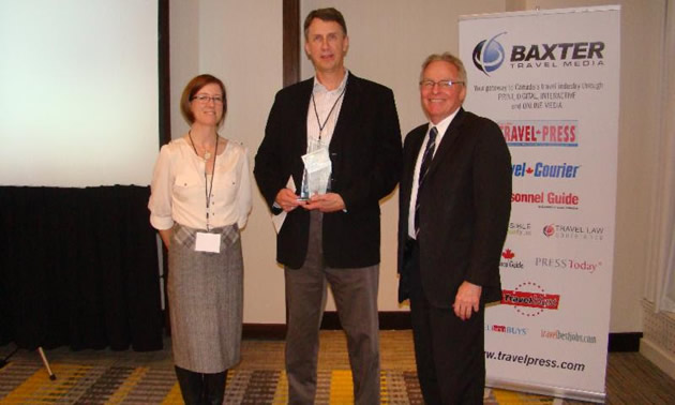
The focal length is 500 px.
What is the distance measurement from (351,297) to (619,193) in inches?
83.7

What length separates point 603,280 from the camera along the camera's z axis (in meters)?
2.51

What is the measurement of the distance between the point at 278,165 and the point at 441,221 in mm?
804

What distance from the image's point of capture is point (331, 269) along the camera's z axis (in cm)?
210

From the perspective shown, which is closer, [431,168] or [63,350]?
[431,168]

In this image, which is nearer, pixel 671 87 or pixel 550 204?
pixel 550 204

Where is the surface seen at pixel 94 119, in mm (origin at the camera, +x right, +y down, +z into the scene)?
(-1565, -535, 3223)

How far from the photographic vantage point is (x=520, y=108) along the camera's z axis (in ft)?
8.32

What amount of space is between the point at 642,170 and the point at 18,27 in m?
4.04

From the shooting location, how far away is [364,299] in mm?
2080

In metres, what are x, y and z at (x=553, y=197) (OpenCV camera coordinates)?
(1.09, -0.02, 2.53)

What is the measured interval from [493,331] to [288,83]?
2.02 metres

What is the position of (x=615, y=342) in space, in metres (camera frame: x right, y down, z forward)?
(1.83, 0.92, 3.29)

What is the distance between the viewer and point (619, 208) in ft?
10.5

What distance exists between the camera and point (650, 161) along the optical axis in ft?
10.4

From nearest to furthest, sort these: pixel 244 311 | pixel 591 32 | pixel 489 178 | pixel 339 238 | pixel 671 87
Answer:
pixel 489 178 → pixel 339 238 → pixel 591 32 → pixel 671 87 → pixel 244 311

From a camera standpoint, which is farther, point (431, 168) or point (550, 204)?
point (550, 204)

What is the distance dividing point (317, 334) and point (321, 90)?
107 centimetres

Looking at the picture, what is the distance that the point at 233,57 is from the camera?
11.2 ft

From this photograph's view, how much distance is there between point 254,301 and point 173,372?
2.46 ft

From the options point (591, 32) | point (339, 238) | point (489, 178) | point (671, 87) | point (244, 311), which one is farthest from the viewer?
point (244, 311)

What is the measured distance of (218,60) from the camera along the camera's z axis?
11.2ft

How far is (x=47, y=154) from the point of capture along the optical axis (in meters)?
3.23
